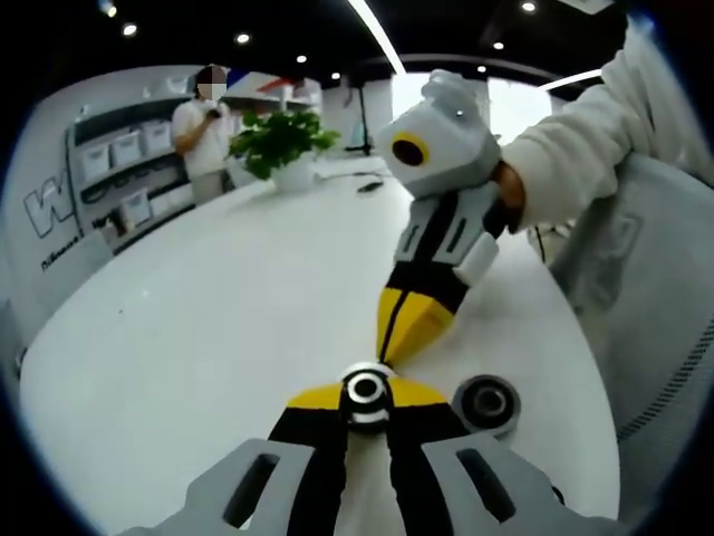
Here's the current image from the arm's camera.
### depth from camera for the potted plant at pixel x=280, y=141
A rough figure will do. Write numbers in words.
Sixty centimetres.

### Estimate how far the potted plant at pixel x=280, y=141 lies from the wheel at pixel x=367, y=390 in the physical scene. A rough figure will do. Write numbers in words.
Seventy centimetres.

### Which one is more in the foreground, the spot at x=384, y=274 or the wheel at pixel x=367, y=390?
The wheel at pixel x=367, y=390.

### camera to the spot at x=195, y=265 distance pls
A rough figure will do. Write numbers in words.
Thirty-three centimetres.

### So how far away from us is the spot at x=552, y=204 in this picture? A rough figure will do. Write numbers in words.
Fifteen centimetres.

